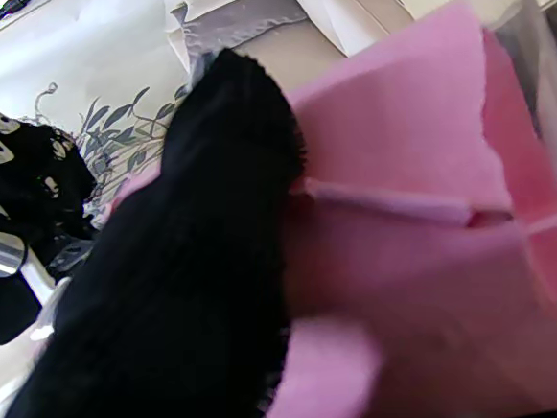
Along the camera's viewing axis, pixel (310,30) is 79.1 cm out.
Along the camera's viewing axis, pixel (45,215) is 21.5 cm out.
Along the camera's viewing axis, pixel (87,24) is 102.0 cm out.
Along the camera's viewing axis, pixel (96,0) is 103.8 cm out.
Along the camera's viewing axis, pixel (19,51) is 106.6 cm out.
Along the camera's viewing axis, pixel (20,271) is 20.0 cm out.
